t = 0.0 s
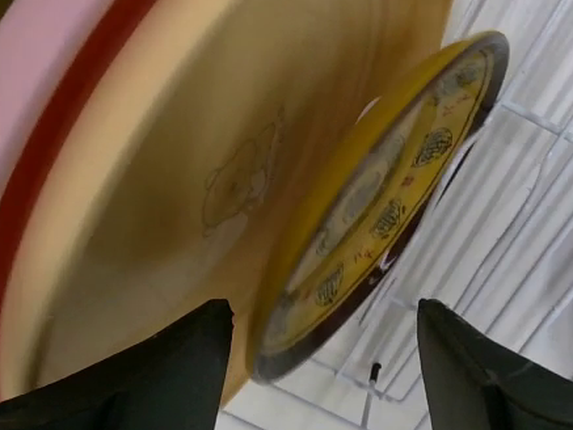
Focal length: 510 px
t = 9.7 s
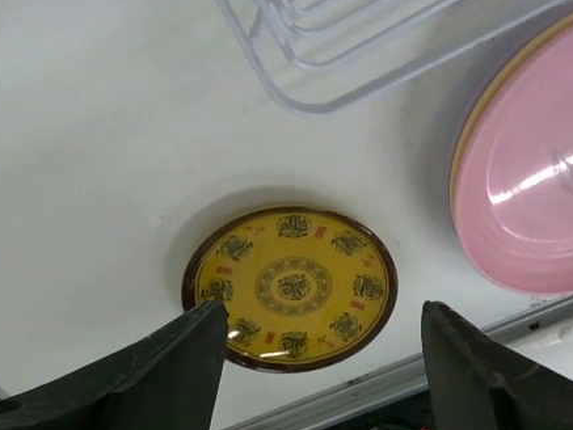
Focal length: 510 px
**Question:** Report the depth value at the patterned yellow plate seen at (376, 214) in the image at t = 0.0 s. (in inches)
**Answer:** 8.2 in

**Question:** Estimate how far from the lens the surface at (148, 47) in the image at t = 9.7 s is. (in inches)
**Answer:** 11.4 in

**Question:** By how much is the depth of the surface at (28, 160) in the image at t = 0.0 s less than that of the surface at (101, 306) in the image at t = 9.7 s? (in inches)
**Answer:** 11.5 in

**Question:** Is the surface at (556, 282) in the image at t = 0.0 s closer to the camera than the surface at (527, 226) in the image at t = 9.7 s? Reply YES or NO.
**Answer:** YES

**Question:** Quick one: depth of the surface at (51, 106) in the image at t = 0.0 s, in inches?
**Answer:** 3.3 in

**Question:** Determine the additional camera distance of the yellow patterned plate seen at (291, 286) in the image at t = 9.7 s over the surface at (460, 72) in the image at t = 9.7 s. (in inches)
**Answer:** 2.8 in

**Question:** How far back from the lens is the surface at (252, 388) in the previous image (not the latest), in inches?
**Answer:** 13.1 in

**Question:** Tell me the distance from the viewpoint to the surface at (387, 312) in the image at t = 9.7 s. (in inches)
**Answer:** 14.6 in

